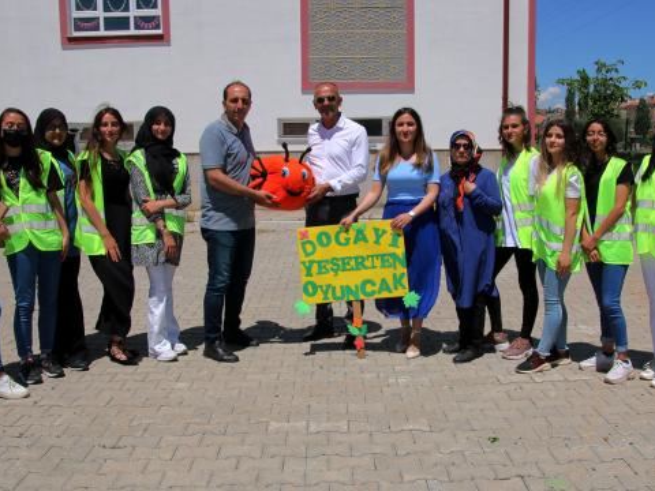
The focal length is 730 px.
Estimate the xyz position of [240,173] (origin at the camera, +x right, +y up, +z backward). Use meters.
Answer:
(-0.69, 0.57, -5.86)

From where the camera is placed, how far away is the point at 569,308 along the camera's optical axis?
7.60 m

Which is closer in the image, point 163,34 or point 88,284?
point 88,284

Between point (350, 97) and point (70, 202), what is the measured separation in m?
12.1

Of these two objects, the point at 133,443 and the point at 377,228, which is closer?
the point at 133,443

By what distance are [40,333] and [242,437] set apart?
85.0 inches

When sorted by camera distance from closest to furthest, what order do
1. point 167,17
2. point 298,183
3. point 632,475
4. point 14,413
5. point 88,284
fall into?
point 632,475 → point 14,413 → point 298,183 → point 88,284 → point 167,17

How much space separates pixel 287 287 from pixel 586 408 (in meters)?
5.12

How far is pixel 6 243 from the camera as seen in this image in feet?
17.1

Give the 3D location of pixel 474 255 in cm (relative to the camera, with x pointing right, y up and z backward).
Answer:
(114, -8, -562)

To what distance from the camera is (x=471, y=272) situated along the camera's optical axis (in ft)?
18.4

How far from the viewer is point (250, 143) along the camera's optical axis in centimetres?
608

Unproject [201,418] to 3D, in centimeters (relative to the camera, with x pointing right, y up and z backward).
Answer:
(-79, -109, -466)

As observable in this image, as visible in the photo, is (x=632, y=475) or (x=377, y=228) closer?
(x=632, y=475)

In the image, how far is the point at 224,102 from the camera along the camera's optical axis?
587 centimetres

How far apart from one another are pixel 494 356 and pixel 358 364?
3.66 ft

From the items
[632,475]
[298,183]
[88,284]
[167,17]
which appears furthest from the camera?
[167,17]

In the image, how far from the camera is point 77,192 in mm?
5623

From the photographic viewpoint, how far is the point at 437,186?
18.6 ft

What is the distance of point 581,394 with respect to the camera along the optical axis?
4.89 m

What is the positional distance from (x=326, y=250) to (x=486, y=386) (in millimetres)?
1720

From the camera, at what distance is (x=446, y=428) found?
4.36 meters

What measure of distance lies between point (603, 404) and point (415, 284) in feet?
5.86
